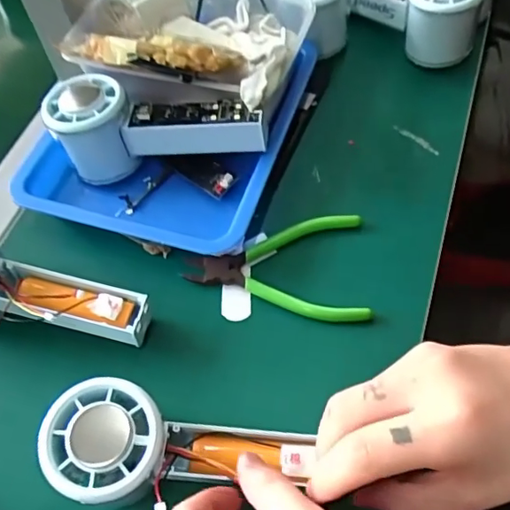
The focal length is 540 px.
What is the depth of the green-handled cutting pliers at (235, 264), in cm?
36.2
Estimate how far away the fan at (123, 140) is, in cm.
39.4
